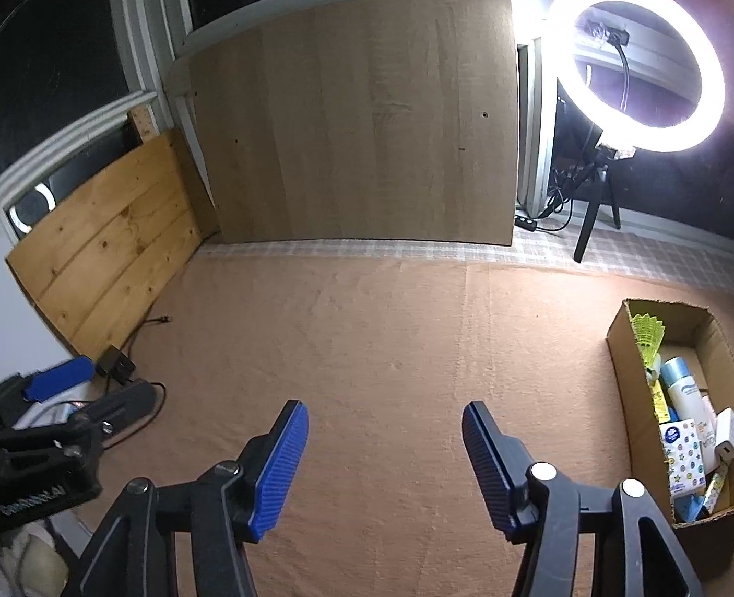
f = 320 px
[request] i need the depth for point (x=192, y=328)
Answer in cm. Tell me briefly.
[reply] Along the camera's viewing axis, point (x=192, y=328) is 45cm out.
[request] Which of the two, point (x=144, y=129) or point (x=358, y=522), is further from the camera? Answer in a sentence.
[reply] Between point (x=144, y=129) and point (x=358, y=522), the greater distance from the camera belongs to point (x=144, y=129).
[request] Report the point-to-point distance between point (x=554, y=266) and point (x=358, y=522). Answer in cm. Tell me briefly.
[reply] From point (x=554, y=266) to point (x=358, y=522) it is 44cm.
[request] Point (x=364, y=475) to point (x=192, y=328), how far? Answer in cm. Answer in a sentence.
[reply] The vector from point (x=364, y=475) to point (x=192, y=328) has a length of 35cm.
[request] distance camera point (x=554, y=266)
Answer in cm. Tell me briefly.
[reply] In camera coordinates, point (x=554, y=266) has a depth of 44cm.
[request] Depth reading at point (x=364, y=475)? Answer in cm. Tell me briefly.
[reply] Point (x=364, y=475) sits 27cm from the camera.
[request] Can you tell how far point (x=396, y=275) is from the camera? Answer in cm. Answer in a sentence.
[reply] The distance from the camera to point (x=396, y=275) comes out to 46cm.
